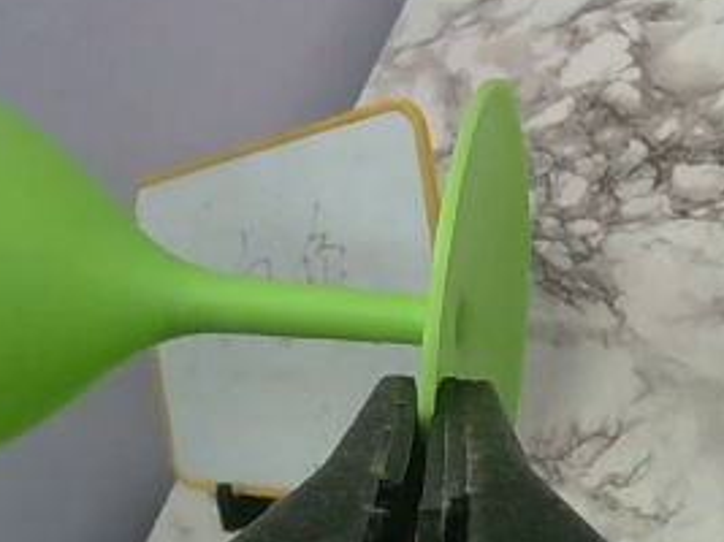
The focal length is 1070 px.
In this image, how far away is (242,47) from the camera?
2.849ft

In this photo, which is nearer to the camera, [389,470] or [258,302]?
[389,470]

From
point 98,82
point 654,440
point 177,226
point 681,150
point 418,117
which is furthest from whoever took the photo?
point 98,82

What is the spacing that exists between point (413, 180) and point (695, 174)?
0.151 m

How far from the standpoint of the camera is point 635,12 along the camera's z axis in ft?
2.146

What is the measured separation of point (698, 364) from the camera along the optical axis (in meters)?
0.491

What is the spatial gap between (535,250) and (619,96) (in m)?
0.107

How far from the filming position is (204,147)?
2.808 ft

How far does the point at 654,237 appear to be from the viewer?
551 mm

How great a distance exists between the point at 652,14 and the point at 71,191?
533 mm

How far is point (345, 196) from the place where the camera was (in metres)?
0.573

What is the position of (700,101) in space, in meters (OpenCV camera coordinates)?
(0.186, -0.093, 0.571)

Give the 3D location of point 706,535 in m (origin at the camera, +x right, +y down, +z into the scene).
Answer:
(0.148, 0.114, 0.446)

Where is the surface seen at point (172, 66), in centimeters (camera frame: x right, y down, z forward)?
(-14.3, -15.7, 83.8)

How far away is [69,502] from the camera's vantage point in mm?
817

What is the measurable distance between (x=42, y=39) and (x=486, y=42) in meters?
0.317

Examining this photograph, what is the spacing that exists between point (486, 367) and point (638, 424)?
35.5cm

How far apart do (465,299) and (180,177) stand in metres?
0.556

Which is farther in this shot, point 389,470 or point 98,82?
point 98,82

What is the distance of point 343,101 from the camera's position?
922 mm

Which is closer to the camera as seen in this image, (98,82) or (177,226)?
(177,226)

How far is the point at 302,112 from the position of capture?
0.901 metres

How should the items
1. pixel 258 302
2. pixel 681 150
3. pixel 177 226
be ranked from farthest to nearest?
pixel 177 226, pixel 681 150, pixel 258 302
